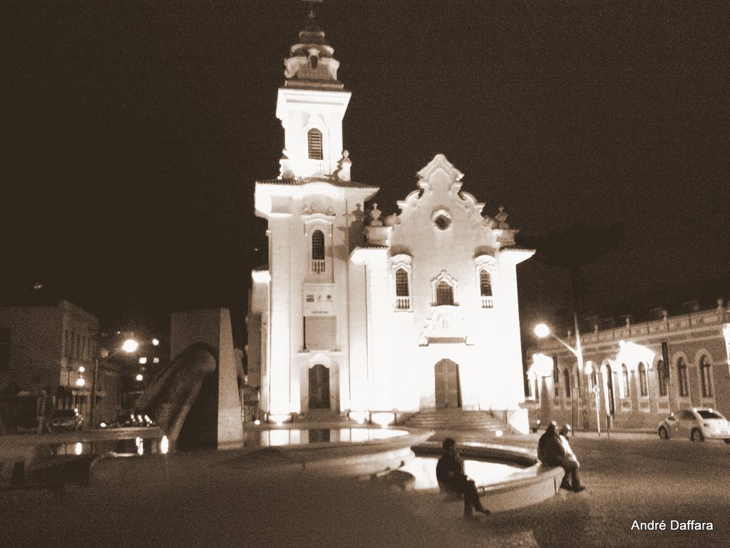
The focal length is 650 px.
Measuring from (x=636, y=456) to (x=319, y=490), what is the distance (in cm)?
1188

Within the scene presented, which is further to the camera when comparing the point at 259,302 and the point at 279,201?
the point at 259,302

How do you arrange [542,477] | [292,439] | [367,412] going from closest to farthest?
[542,477] < [292,439] < [367,412]

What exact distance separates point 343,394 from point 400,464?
60.9 ft

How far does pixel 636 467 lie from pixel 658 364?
82.2 feet

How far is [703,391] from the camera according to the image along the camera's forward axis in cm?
3425

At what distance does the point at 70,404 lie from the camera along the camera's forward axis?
4634 cm

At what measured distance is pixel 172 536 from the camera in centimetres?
733

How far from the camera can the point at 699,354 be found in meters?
34.5

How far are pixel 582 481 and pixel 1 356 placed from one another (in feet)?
136

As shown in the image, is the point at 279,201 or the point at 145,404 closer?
the point at 145,404

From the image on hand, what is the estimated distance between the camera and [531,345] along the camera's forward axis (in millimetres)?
57188

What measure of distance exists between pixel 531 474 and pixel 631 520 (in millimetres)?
2065

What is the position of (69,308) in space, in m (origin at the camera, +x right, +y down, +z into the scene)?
(-21.18, 2.48, 46.44)

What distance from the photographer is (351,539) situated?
7.51 m

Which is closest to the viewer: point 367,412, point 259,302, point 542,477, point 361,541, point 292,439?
point 361,541

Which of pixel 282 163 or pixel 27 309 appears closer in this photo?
pixel 282 163

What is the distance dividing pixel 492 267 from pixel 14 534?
2971cm

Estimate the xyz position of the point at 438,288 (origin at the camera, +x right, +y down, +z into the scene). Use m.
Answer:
(3.88, 0.78, 34.38)

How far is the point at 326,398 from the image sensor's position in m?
33.5

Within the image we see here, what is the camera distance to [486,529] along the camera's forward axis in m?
8.74

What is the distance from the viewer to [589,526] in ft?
30.1

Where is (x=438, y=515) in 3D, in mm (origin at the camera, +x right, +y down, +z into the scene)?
(1039, 3399, 9125)
